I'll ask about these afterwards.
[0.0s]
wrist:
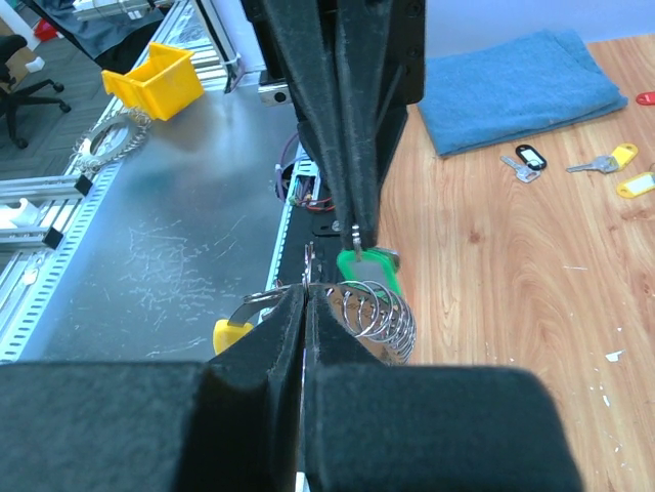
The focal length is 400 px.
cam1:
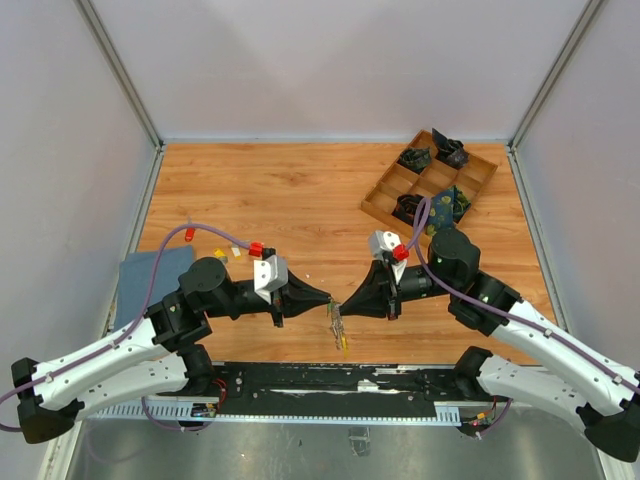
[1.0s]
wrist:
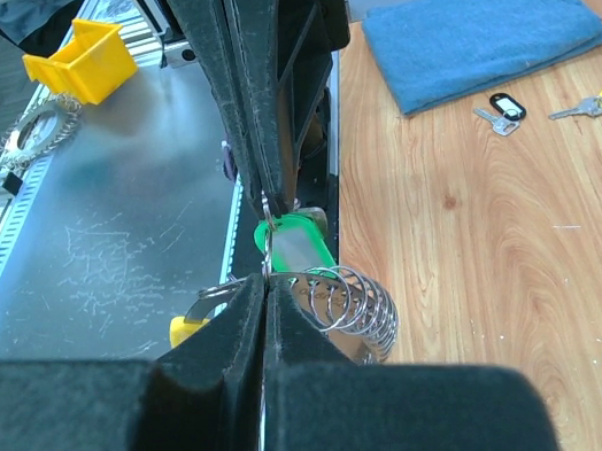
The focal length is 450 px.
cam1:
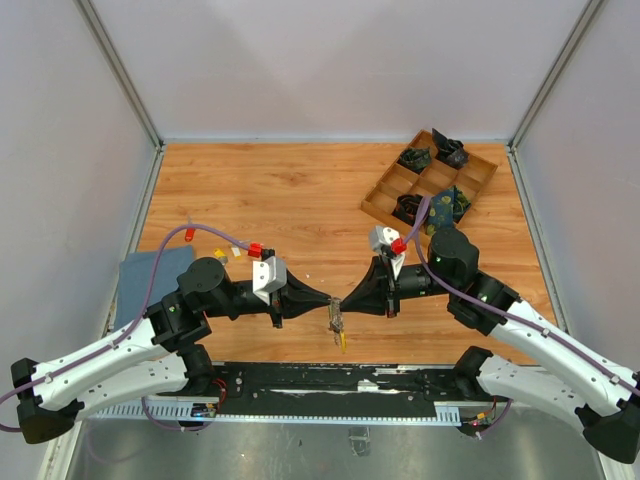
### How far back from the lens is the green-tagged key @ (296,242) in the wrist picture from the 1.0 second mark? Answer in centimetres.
15.0 cm

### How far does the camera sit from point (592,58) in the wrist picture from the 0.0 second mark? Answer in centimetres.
53.8 cm

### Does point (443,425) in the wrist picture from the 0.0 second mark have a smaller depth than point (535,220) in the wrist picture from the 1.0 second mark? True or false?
true

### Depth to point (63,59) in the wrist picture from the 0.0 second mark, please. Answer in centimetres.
314.4 cm

